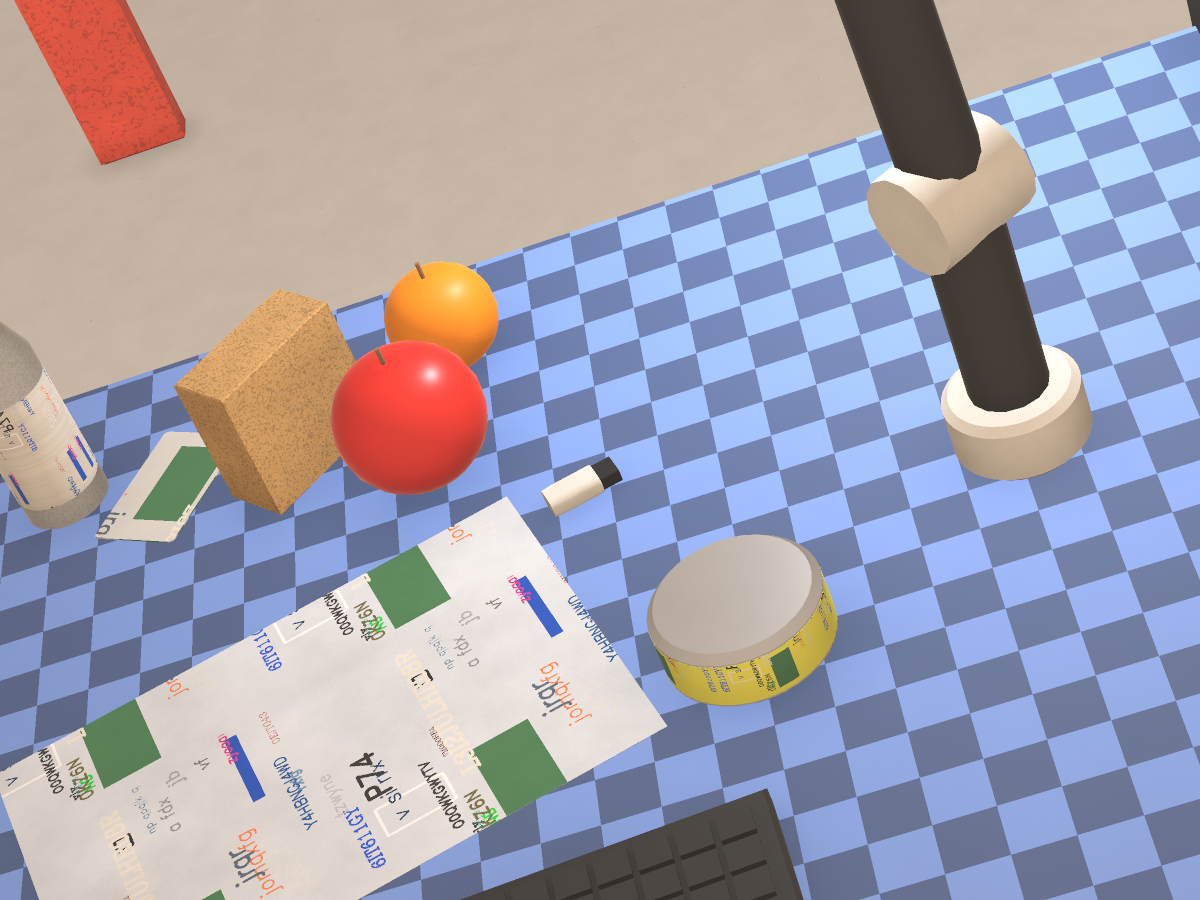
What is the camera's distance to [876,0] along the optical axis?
121.3 centimetres

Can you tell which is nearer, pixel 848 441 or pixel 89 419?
pixel 848 441

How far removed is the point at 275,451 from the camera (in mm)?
1515

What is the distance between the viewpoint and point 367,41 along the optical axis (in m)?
3.70

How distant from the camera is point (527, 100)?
3468mm

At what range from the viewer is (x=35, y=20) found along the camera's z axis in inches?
139.31

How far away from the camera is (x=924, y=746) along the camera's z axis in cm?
125.6

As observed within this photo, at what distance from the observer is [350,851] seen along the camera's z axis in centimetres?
132.1

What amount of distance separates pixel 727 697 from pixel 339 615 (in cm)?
24.4

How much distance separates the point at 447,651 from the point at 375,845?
4.85 inches

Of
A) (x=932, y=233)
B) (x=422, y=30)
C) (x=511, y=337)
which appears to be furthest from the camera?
(x=422, y=30)

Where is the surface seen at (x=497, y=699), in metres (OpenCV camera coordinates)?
(-0.049, 0.120, 1.367)

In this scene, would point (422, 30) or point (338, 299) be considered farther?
point (422, 30)

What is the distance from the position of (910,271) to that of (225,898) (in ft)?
1.62

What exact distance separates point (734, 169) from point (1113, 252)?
5.774ft

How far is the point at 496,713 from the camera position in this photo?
136.0cm

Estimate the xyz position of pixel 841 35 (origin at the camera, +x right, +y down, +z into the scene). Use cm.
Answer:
(28.4, -48.8, 335.3)

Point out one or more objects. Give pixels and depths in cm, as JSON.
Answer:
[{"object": "can", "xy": [742, 620], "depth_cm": 130.1}, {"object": "box", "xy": [270, 399], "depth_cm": 150.4}]
